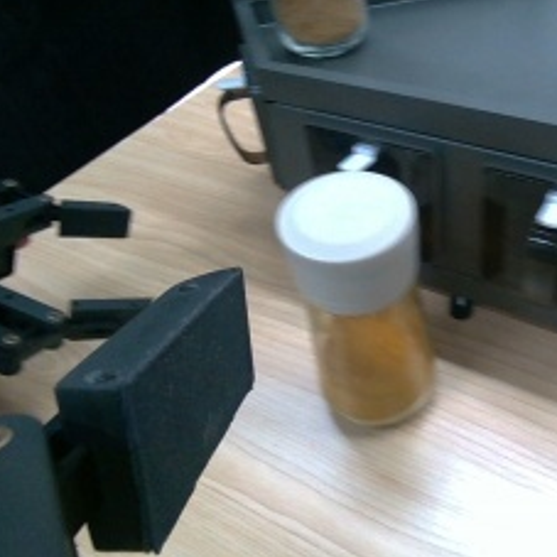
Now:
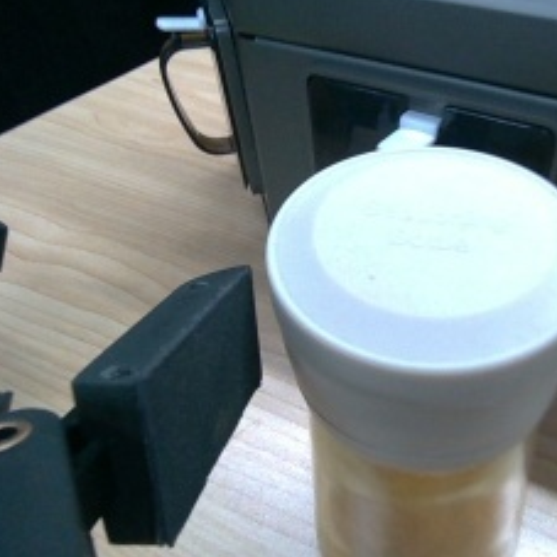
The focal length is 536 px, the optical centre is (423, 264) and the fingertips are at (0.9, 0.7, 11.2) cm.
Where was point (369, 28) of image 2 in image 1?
[334, 100]
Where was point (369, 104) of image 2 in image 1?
[339, 139]
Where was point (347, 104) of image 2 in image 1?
[328, 138]
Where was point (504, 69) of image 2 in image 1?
[404, 122]
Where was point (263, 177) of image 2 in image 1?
[285, 181]
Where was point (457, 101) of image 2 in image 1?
[384, 138]
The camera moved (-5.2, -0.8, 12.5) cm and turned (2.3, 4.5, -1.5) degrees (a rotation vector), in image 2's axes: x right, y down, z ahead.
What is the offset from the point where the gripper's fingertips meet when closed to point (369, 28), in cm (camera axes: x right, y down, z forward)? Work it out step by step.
Same point in image 1: (334, 100)
Lens distortion: small
Without the rotation = (334, 100) rotated by (-2.3, -4.5, 1.5) degrees = (295, 118)
Parallax in y = 118 - 28 = 90 px
Pixels from centre = 118 - 264 = -146 px
Depth = (focal length * move down - pixels from centre * move ahead) / parallax = (536 * (-0.8) - (-146) * 12.5) / 90 = (-428.8 - (-1825)) / 90 = 1396.2 / 90 = 15.5 cm
Right of the camera = (x - centre x) * depth / focal length = (369 - 423) * 15.5 / 536 = -1.6 cm
Down from the camera = (y - centre y) * depth / focal length = (28 - 264) * 15.5 / 536 = -6.8 cm
Offset = (right, down, depth) - fingertips = (-1.6, -6.8, 15.5) - (0.9, 0.7, 11.2) = (-2.5, -7.5, 4.3) cm
Would closing now pinch that exact spot? no
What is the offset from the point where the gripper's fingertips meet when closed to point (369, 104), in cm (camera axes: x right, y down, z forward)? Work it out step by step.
Same point in image 1: (339, 139)
Lens distortion: small
Without the rotation = (339, 139) rotated by (-2.3, -4.5, 1.5) degrees = (299, 157)
Parallax in x = 299 - 369 = -70 px
Pixels from centre = 299 - 423 = -124 px
Depth = (focal length * move right - pixels from centre * move ahead) / parallax = (536 * (-5.2) - (-124) * 12.5) / (-70) = (-2787.2 - (-1550)) / (-70) = -1237.2 / (-70) = 17.7 cm
Right of the camera = (x - centre x) * depth / focal length = (369 - 423) * 17.7 / 536 = -1.8 cm
Down from the camera = (y - centre y) * depth / focal length = (104 - 264) * 17.7 / 536 = -5.3 cm
Offset = (right, down, depth) - fingertips = (-1.8, -5.3, 17.7) - (0.9, 0.7, 11.2) = (-2.7, -6.0, 6.5) cm
Would closing now pinch that exact spot? no
